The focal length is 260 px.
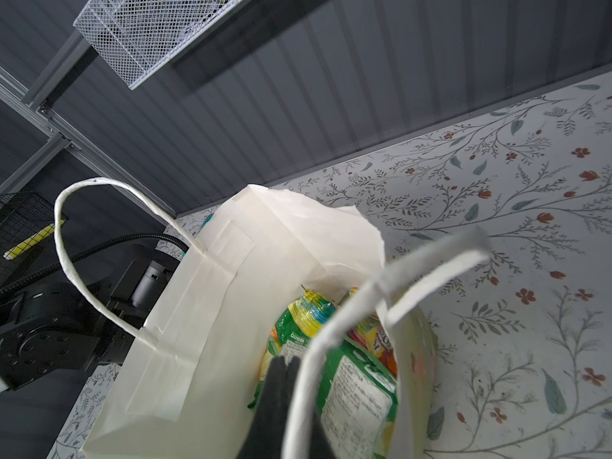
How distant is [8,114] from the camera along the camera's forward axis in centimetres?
57.7

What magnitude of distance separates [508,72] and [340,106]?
0.291 meters

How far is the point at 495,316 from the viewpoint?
0.318 m

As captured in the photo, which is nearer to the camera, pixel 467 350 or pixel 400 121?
pixel 467 350

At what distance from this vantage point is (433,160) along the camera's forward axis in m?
0.484

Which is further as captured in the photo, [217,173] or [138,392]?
[217,173]

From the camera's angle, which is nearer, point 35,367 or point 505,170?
point 35,367

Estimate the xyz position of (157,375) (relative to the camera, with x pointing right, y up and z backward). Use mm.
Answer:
(-116, -106, -194)

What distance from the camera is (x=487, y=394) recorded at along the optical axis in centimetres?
28.6

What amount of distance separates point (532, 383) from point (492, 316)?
0.066m

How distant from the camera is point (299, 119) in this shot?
0.584 meters

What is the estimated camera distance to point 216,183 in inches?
30.76

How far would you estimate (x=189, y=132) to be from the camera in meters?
0.645

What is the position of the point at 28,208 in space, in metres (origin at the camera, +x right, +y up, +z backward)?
(-0.687, 0.048, -0.581)

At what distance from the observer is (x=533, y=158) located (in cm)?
40.0

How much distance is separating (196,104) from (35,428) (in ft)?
2.614

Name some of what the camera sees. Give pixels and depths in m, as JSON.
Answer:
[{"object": "white handle", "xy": [300, 389], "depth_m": 0.075}]
